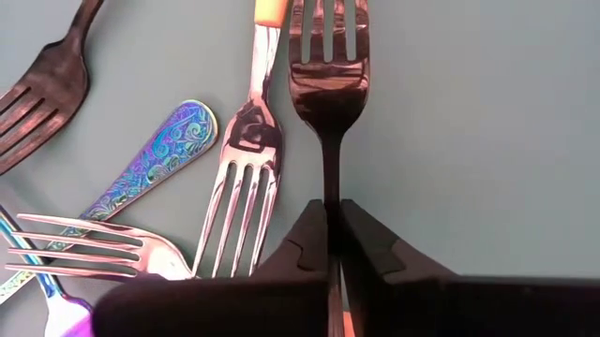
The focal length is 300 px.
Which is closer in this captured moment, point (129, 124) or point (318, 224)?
point (318, 224)

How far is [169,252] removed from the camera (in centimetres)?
12.1

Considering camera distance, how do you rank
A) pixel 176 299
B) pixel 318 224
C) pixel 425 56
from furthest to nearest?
1. pixel 425 56
2. pixel 318 224
3. pixel 176 299

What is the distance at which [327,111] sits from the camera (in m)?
0.093

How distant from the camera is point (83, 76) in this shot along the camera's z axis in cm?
12.0

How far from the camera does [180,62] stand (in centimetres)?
11.7

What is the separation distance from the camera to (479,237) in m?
0.111

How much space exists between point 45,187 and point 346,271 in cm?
12.9

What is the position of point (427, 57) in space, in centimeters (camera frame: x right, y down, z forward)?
(4.7, -4.0, 10.8)

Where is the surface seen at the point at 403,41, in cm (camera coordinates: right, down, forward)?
(3.8, -4.6, 10.9)

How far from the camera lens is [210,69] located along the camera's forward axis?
0.381 feet

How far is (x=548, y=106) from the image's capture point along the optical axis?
0.346ft

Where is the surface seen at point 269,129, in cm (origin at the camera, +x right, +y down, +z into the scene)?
(-1.1, -1.4, 11.3)

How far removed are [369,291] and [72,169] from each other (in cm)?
12.7

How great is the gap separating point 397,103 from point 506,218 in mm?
58

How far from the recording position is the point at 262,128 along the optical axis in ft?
0.371

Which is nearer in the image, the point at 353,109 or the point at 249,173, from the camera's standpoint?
the point at 353,109

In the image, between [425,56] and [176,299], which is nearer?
[176,299]

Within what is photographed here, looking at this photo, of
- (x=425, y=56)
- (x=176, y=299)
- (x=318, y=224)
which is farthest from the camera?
(x=425, y=56)

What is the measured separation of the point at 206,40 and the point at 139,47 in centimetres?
2.8

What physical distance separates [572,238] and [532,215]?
0.016 meters

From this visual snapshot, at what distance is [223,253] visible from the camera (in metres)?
0.120
